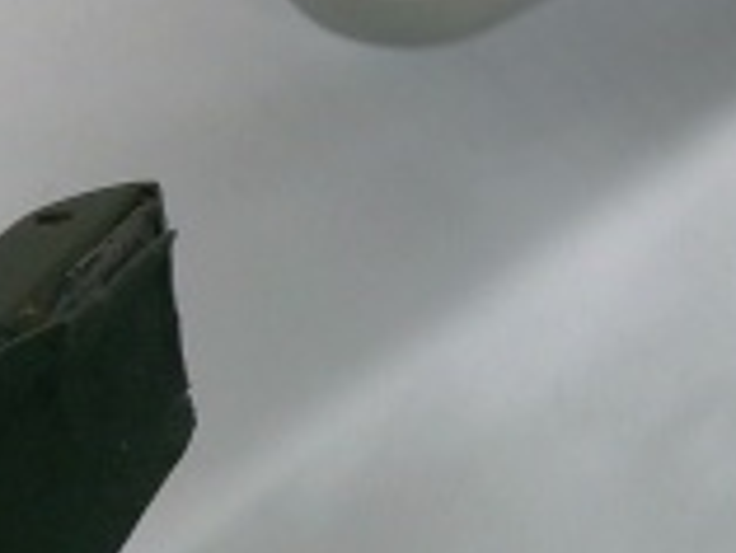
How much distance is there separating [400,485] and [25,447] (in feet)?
0.22

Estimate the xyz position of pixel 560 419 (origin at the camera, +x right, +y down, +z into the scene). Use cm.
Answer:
(2.7, 2.0, 14.2)

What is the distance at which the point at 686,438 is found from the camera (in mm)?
140

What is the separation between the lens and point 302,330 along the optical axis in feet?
0.49

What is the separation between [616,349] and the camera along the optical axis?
14.7 centimetres

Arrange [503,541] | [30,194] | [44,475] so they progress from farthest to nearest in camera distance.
[30,194]
[503,541]
[44,475]

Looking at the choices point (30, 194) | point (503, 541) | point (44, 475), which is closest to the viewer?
point (44, 475)

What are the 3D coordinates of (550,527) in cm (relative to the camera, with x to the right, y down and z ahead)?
(2.5, 3.3, 13.4)

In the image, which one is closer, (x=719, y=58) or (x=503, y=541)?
(x=503, y=541)

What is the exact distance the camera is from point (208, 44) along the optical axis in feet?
0.58

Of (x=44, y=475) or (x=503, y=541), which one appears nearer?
(x=44, y=475)

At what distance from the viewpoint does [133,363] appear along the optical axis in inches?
3.71

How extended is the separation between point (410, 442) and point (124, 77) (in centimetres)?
7.9

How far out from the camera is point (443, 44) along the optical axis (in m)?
0.18

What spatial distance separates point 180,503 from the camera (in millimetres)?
136

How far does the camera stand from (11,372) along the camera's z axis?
7.7 cm

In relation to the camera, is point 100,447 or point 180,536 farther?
point 180,536

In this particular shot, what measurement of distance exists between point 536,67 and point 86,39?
3.00 inches

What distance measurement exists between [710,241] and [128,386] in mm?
100

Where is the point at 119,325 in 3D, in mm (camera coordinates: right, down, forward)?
(-21, 4, 92)

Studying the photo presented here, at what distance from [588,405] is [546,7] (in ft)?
0.26

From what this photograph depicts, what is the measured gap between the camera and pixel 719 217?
0.16 metres

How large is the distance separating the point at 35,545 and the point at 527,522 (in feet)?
0.24
